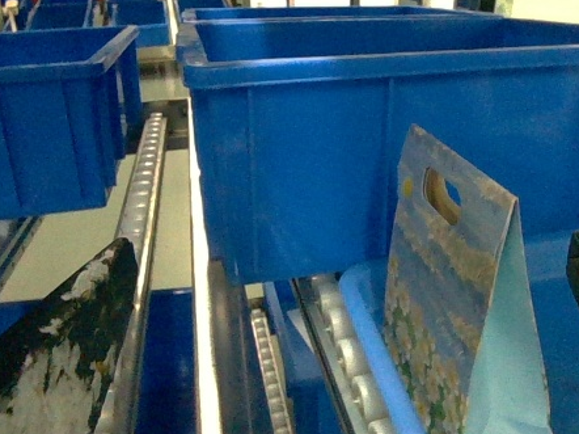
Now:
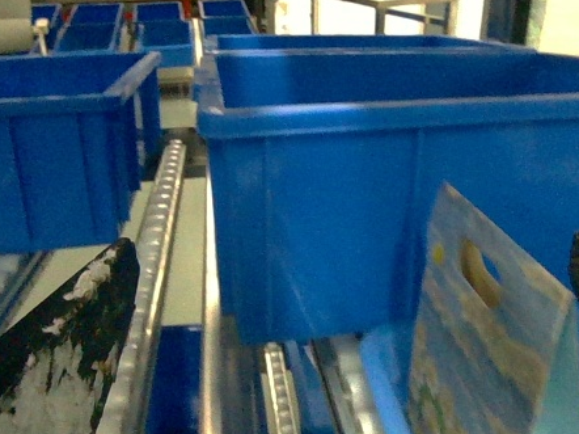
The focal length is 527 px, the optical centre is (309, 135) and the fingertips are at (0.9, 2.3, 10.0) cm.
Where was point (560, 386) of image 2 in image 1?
[508, 278]
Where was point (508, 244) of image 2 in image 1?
[467, 167]
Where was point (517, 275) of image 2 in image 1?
[473, 191]
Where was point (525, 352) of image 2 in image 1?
[480, 254]
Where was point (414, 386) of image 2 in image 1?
[389, 310]
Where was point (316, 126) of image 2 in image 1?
[295, 76]
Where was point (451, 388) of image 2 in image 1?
[420, 303]
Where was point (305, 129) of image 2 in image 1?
[285, 79]
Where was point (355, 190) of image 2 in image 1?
[332, 136]
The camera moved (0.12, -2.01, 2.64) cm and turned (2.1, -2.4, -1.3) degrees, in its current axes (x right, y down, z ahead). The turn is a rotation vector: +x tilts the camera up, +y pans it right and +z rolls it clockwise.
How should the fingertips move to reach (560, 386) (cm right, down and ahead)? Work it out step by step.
Match in image 1: (508, 278)
Lens distortion: small
Corrected for the turn = (508, 278) rotated by (-2.1, 2.4, 1.3) degrees = (532, 306)
Parallax in y = 306 - 386 = -80 px
Pixels from centre = 306 - 135 = 171 px
Depth = (focal length * move down - pixels from centre * move ahead) / parallax = (527 * (-2.01) - 171 * 2.64) / (-80) = (-1059.27 - 451.44) / (-80) = -1510.71 / (-80) = 18.9 cm
Right of the camera = (x - centre x) * depth / focal length = (560 - 309) * 18.9 / 527 = 9.0 cm
Down from the camera = (y - centre y) * depth / focal length = (386 - 135) * 18.9 / 527 = 9.0 cm
Offset = (right, down, depth) - fingertips = (9.0, 9.0, 18.9) - (0.9, 2.3, 10.0) = (8.1, 6.7, 8.9) cm
Is that point where the fingertips would close? no
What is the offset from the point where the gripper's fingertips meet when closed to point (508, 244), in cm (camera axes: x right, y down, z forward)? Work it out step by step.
Match in image 1: (467, 167)
Lens distortion: small
Corrected for the turn = (467, 167) rotated by (-2.1, 2.4, 1.3) degrees = (491, 191)
Parallax in y = 191 - 244 = -53 px
Pixels from centre = 191 - 135 = 56 px
Depth = (focal length * move down - pixels from centre * move ahead) / parallax = (527 * (-2.01) - 56 * 2.64) / (-53) = (-1059.27 - 147.84) / (-53) = -1207.11 / (-53) = 22.8 cm
Right of the camera = (x - centre x) * depth / focal length = (508 - 309) * 22.8 / 527 = 8.6 cm
Down from the camera = (y - centre y) * depth / focal length = (244 - 135) * 22.8 / 527 = 4.7 cm
Offset = (right, down, depth) - fingertips = (8.6, 4.7, 22.8) - (0.9, 2.3, 10.0) = (7.7, 2.4, 12.8) cm
Is that point where the fingertips would close? no
